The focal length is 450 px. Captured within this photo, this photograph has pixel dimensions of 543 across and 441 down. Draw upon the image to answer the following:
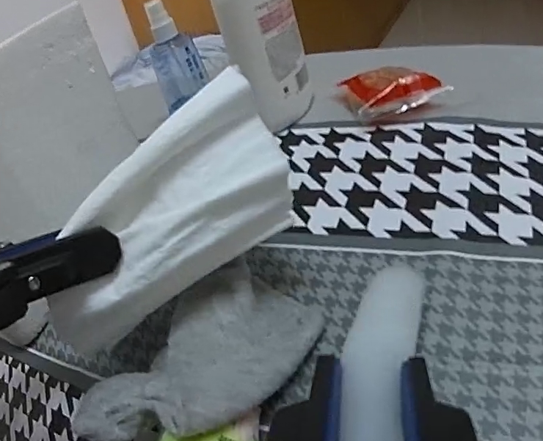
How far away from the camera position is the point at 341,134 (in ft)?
1.073

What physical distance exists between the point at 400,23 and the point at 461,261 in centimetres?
295.7

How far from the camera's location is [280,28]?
1.055 ft

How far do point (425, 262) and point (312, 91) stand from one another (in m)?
0.219

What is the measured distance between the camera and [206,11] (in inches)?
56.84

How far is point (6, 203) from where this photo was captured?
0.796ft

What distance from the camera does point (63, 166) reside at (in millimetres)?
277

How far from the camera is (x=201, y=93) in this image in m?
0.188

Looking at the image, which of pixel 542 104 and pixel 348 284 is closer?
pixel 348 284

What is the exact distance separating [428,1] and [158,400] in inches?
139.79

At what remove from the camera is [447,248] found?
21.3 cm

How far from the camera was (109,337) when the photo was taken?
181 millimetres

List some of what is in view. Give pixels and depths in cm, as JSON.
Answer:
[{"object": "pump bottle", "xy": [263, 25], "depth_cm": 30.7}, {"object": "white foam tube", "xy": [387, 319], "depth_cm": 12.7}, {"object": "blue spray bottle", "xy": [168, 59], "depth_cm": 38.8}, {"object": "grey sock", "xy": [221, 349], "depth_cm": 18.0}, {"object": "red snack packet", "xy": [390, 89], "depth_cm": 30.9}]

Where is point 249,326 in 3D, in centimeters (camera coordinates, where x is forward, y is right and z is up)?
(19.3, -1.0, -4.6)

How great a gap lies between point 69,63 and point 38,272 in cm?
17.9

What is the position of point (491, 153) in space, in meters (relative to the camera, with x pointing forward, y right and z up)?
(0.260, 0.138, 0.045)

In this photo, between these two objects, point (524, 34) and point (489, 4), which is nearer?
point (524, 34)

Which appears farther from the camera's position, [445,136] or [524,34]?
[524,34]
